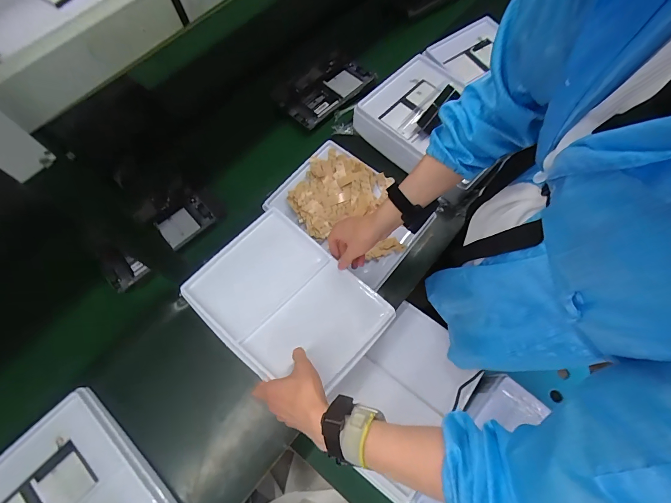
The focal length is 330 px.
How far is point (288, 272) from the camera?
640mm

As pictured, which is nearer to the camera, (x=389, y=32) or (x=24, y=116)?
(x=24, y=116)

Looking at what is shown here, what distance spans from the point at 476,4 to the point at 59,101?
116.5 cm

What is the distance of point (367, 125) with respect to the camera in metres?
0.82

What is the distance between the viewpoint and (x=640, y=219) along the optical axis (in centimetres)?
21.4

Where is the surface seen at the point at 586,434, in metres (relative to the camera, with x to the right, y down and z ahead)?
(0.172, 0.125, 0.228)

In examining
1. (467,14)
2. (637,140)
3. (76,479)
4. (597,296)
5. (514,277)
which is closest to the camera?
(637,140)

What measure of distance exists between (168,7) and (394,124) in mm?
533

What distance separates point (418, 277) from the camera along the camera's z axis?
726 millimetres

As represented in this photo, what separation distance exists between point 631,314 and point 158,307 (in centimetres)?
73.5

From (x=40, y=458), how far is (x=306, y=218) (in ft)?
2.12

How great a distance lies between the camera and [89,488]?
56.1 cm

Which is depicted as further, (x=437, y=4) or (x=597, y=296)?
(x=437, y=4)

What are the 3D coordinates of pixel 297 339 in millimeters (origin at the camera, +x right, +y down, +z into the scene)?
(-64, 148, 558)

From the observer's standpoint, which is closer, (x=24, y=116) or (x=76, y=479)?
(x=24, y=116)

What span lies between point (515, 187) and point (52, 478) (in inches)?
34.95

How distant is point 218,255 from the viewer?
0.64m

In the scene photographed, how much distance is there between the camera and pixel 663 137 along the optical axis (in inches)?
7.51

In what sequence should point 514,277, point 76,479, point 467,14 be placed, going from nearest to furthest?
point 514,277 → point 76,479 → point 467,14

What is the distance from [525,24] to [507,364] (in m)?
0.47

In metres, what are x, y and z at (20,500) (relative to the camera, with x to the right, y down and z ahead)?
(-0.523, 0.415, 0.553)

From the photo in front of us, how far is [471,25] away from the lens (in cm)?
97.3

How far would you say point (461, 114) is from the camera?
0.45 m
